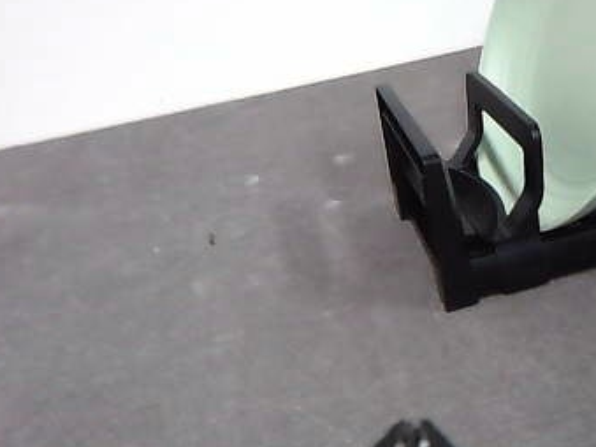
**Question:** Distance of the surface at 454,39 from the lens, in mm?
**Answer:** 740 mm.

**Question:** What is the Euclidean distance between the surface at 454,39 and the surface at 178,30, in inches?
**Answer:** 9.6 in.

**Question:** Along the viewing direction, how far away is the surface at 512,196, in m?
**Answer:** 0.424 m.

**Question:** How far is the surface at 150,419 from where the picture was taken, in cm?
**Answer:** 34.7 cm.

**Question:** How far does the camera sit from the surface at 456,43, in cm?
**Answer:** 74.1 cm.

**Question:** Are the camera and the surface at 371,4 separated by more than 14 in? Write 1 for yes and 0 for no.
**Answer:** 1

